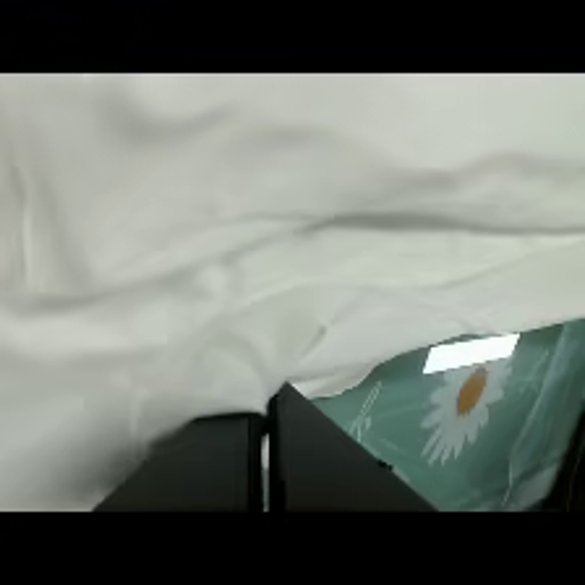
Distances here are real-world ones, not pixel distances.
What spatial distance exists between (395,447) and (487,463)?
0.164 metres

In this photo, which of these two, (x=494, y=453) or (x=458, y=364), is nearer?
(x=458, y=364)

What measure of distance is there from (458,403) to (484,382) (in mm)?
33

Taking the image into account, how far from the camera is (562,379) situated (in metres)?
0.594

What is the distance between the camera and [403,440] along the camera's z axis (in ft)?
1.406

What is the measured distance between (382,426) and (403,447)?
1.56 inches

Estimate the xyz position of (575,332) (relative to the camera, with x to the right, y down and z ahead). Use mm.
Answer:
(274, 27, 566)

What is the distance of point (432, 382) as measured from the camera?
0.427m

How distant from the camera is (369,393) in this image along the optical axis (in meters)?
0.379

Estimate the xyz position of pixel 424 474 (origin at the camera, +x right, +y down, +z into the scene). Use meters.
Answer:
(0.113, 0.128, 0.469)

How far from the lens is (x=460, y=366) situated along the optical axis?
1.464ft

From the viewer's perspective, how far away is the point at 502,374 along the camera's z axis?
50.2cm

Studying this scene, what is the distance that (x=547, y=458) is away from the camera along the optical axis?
0.650 metres

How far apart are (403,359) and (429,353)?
29mm

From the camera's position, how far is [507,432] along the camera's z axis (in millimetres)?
551

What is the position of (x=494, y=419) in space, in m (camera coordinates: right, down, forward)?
(0.185, 0.097, 0.523)

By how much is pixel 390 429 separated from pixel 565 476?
404 mm

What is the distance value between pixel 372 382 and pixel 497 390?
179mm

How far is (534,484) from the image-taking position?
65.2 cm
